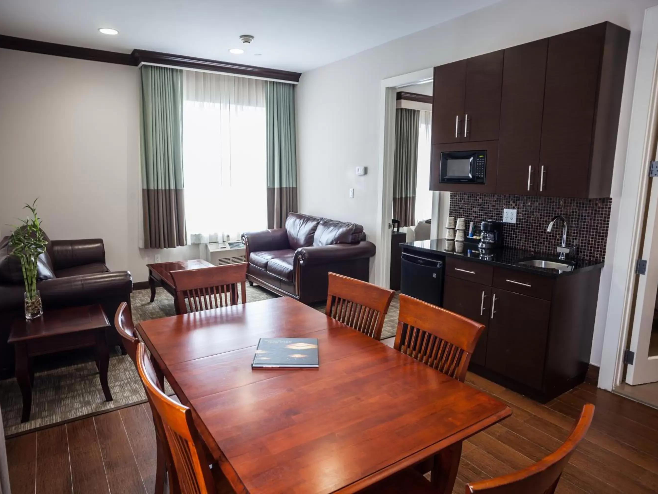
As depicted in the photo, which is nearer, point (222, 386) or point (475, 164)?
point (222, 386)

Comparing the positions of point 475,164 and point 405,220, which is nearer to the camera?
point 475,164

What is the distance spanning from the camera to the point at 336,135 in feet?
17.7

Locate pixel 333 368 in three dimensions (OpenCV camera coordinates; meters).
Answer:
(0.02, 0.45, 1.58)

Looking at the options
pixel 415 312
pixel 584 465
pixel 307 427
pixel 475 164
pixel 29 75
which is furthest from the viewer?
pixel 29 75

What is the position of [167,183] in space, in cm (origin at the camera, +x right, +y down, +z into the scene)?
(-205, -80, 529)

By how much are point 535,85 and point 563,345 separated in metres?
1.75

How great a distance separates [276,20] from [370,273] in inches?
110

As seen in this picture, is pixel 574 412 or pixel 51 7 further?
pixel 51 7

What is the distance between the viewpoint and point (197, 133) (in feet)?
18.1

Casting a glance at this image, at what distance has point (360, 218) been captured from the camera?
16.8ft

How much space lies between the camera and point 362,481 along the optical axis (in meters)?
1.01

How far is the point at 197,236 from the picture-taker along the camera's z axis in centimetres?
569

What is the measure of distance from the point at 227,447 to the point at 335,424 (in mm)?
312

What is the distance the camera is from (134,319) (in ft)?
13.9

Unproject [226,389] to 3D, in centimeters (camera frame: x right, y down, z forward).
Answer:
(-35, 48, 141)

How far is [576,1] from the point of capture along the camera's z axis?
295cm

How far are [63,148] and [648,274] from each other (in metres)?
5.68

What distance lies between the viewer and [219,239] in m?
5.85

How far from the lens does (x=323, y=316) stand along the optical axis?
7.15 ft

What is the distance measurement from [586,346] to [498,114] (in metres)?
1.78

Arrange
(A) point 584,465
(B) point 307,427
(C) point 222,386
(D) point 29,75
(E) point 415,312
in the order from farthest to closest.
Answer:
(D) point 29,75 → (A) point 584,465 → (E) point 415,312 → (C) point 222,386 → (B) point 307,427

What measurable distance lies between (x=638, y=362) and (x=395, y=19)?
3333 millimetres
